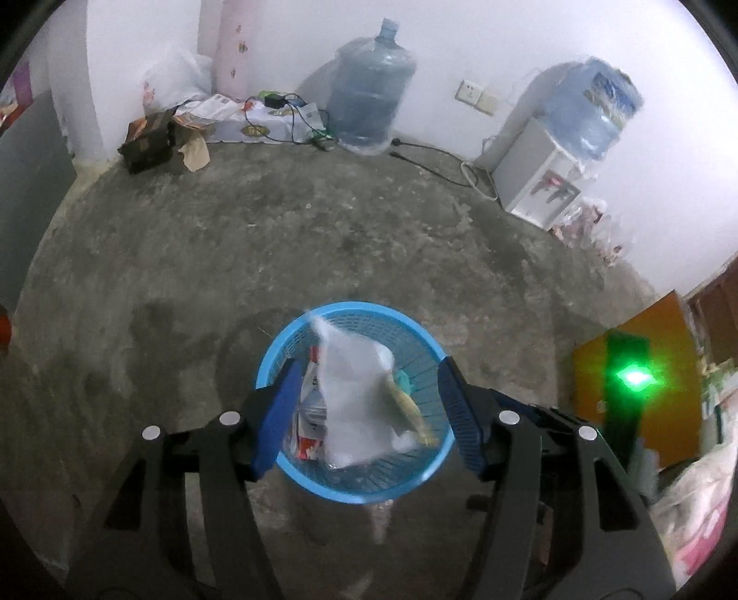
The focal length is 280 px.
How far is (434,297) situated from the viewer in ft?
2.23

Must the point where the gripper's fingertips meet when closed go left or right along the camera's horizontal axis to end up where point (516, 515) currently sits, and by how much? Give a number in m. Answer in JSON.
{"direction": "right", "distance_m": 0.031}

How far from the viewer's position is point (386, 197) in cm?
81.5

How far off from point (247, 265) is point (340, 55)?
2.356 feet

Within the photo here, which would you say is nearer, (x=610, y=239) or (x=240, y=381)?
(x=240, y=381)

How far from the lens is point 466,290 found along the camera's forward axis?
72.4 cm

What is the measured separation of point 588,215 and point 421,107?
3.093ft

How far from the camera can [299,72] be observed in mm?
808

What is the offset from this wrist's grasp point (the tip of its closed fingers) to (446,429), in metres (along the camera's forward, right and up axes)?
(0.191, 0.095, -0.138)

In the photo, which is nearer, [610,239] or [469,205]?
[469,205]

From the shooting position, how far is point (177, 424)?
1.267 ft

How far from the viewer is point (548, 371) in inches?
26.68

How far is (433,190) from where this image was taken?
90.6 centimetres

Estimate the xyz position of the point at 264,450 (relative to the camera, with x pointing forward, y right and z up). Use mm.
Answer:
(73, -33, -48)

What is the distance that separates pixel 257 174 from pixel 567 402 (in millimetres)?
1133

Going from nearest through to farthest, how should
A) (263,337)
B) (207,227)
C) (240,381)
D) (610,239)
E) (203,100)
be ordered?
(240,381) → (263,337) → (207,227) → (203,100) → (610,239)

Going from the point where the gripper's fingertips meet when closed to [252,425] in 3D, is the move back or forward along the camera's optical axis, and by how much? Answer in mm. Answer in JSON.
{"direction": "back", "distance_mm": 56}

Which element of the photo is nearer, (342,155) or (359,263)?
(359,263)

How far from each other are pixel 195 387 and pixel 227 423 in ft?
1.56

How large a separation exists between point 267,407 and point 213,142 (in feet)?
3.22

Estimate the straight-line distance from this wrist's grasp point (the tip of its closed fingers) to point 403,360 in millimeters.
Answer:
282

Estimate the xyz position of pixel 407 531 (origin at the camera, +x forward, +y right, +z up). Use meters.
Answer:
(0.404, 0.071, -0.464)

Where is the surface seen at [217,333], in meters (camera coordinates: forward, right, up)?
(0.493, -0.301, -0.080)

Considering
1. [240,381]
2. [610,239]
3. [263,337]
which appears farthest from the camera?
[610,239]

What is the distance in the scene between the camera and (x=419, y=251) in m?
0.74

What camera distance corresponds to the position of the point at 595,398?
59.4cm

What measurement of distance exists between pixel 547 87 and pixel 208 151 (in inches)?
49.43
